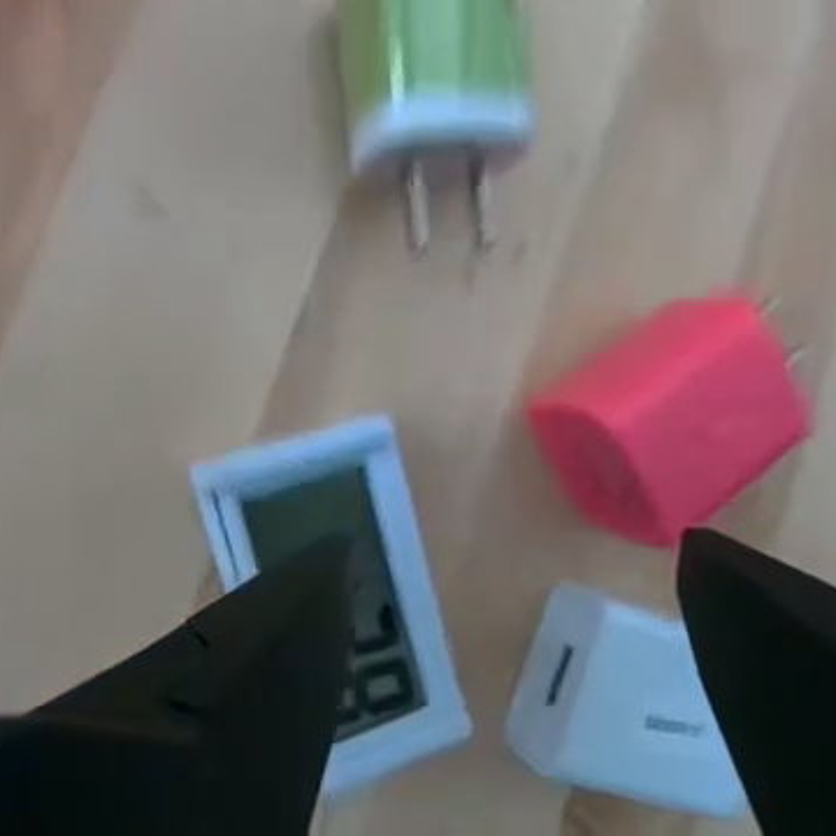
For someone behind the camera facing the same way, is the white adapter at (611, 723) on their right-hand side?
(a) no
(b) yes
b
Measuring distance in pixels from the image's bottom edge, which of the pink charger block at (676, 414) or the white adapter is farther?
(a) the pink charger block
(b) the white adapter
a
If the image were rotated 180 degrees, which side would the white adapter be on, right or left?
(a) right
(b) left
b
If a crop mistakenly cut the pink charger block at (676, 414) out of the photo, which half was removed, right or left?
(a) right
(b) left
a
